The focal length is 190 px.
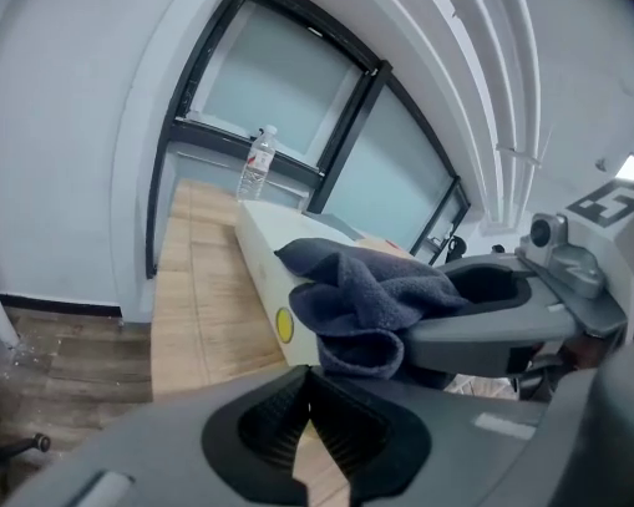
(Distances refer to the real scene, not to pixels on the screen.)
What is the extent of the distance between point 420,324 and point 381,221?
1842 millimetres

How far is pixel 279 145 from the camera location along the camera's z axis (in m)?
1.01

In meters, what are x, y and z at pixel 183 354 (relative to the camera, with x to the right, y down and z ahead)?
(-0.099, 0.073, 0.108)

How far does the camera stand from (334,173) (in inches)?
46.00

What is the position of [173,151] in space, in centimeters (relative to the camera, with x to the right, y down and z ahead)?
(-67.7, -51.4, 72.4)

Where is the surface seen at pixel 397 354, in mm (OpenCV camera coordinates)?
(37, 45, 74)

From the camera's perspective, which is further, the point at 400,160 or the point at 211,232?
the point at 400,160

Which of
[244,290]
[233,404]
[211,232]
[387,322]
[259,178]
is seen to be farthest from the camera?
[259,178]

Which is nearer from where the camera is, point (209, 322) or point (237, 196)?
point (209, 322)

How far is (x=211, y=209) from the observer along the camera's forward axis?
0.38 meters

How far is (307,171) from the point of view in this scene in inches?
43.88

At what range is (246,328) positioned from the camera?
0.16 m

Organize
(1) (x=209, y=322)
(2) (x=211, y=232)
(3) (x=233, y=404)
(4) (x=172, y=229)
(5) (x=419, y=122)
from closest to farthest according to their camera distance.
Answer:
(3) (x=233, y=404) < (1) (x=209, y=322) < (4) (x=172, y=229) < (2) (x=211, y=232) < (5) (x=419, y=122)

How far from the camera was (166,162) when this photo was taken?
73.2 centimetres

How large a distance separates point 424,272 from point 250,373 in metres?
0.14

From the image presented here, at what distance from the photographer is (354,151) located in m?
1.26

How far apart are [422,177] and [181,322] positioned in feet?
7.31

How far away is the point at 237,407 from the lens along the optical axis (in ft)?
0.17

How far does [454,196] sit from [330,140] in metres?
2.23

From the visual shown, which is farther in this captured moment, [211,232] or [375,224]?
[375,224]

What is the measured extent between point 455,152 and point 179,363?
7.808 feet

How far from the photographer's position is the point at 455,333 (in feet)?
0.24

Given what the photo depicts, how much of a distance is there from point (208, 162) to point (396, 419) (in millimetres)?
1120
